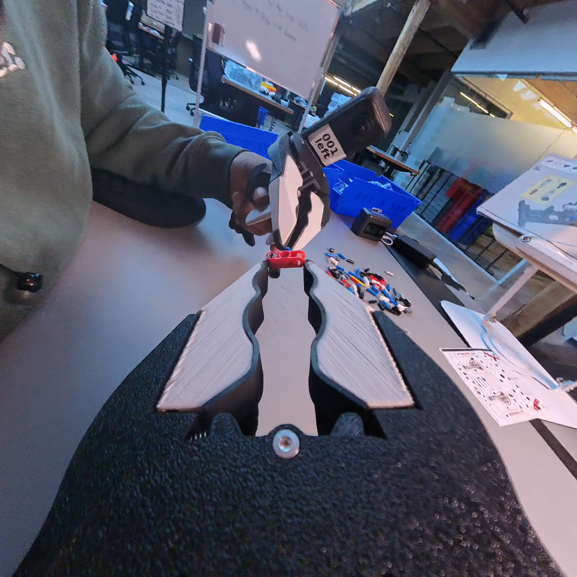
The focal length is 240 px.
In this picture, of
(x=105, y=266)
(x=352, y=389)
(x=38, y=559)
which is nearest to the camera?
(x=38, y=559)

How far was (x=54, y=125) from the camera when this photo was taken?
18.3cm

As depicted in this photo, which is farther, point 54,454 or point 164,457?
point 54,454

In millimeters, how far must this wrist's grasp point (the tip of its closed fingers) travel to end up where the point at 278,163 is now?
109

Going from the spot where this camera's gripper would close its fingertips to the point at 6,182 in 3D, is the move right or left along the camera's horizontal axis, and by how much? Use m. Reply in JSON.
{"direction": "left", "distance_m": 0.173}

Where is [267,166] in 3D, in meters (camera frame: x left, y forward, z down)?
(0.021, 0.247, -0.125)

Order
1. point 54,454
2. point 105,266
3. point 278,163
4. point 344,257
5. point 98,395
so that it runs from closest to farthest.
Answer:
1. point 54,454
2. point 98,395
3. point 278,163
4. point 105,266
5. point 344,257

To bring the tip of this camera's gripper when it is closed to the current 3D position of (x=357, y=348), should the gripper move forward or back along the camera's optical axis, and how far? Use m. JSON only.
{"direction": "back", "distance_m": 0.073}

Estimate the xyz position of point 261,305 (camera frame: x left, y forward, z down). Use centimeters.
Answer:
(1.2, 10.4, 0.7)

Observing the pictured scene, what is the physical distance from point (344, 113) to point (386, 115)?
39 mm

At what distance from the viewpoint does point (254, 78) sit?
96.56 inches

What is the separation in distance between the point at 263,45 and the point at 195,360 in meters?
2.671

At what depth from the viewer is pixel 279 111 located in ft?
8.805

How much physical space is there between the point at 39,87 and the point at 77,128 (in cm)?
5.7

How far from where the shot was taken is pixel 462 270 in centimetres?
330.0

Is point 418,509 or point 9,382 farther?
point 9,382

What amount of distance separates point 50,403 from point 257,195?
21.1cm

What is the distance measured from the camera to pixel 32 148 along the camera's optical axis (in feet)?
0.542

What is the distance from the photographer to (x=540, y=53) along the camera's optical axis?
3407 mm

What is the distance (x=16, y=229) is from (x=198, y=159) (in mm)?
205

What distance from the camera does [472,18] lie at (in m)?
4.201

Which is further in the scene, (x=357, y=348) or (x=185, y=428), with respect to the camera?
(x=357, y=348)

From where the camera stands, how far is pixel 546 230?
35.3 centimetres

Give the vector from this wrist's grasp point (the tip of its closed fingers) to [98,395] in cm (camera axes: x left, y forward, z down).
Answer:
(12.7, 0.9, 8.6)

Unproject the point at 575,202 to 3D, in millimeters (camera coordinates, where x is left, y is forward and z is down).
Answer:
(-411, 346, -124)

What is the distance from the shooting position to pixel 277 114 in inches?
107.02

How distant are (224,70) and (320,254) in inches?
118.61
